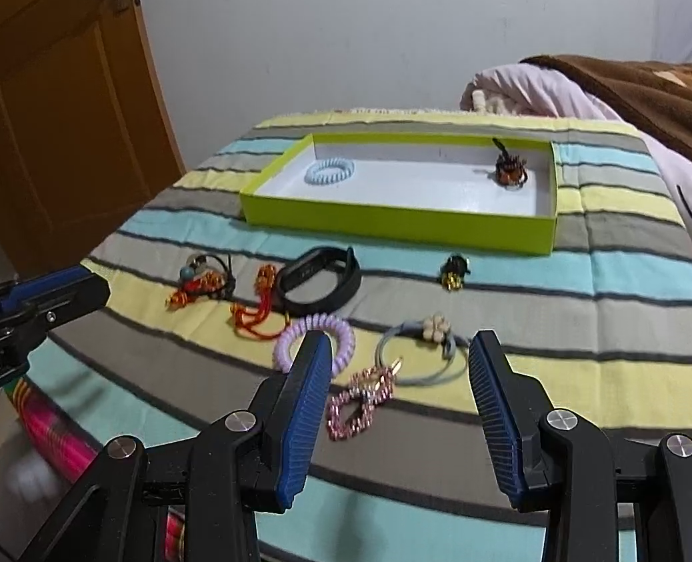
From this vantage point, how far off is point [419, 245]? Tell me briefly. Point [419, 245] has a depth from the camera of 31.9 cm.
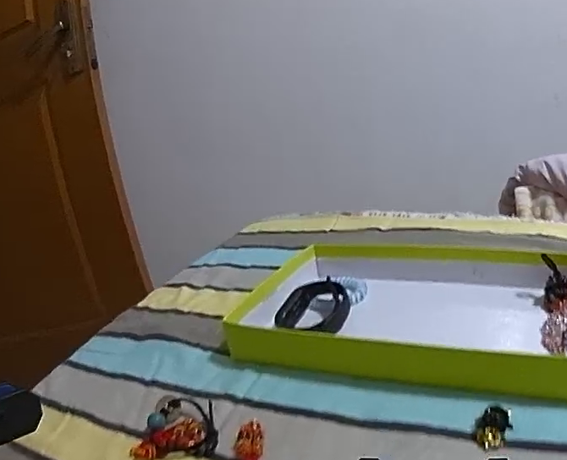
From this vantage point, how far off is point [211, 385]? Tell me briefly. Point [211, 385] has a depth from the camera of 37.1 cm.
